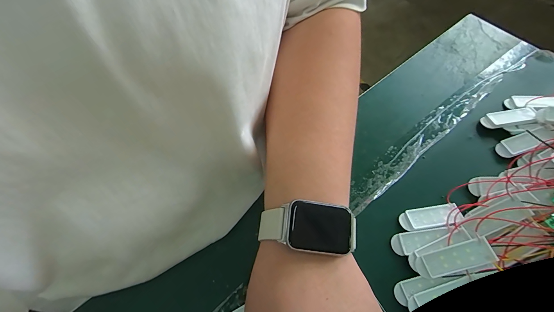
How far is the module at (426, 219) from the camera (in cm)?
26.4
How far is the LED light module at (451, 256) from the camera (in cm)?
22.8
